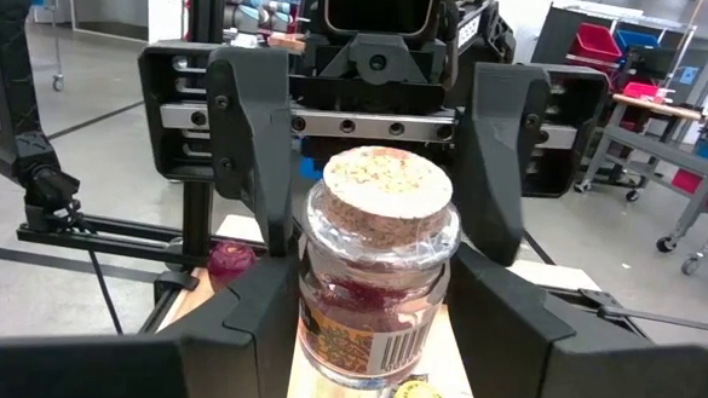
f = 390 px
gripper-frame offset to the cork @ (387, 188)? Use cm.
Right: 0.1 centimeters, up: 2.4 centimeters, back: 1.0 centimeters.
What side-to-side motion aligns the claw with the jar @ (374, 272)? Use cm.
Left: 0.2 centimeters.
